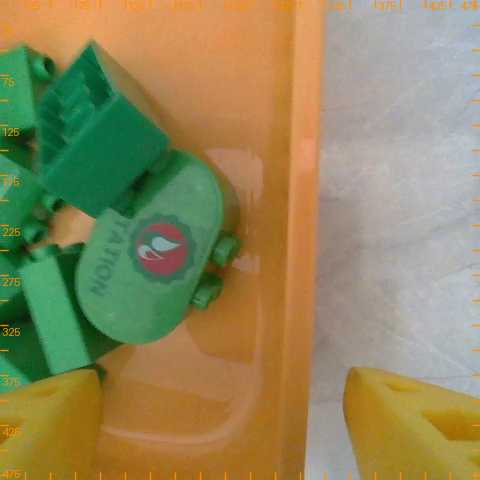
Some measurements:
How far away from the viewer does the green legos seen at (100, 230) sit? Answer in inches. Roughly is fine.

approximately 5 inches

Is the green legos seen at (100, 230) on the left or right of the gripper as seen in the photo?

left

